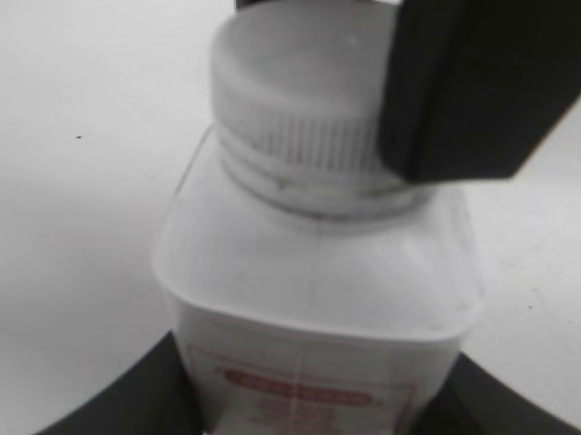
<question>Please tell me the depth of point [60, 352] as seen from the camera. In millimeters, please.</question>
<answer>144mm</answer>
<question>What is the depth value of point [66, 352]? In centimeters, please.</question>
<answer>14.5cm</answer>
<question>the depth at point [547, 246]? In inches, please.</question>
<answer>7.8in</answer>
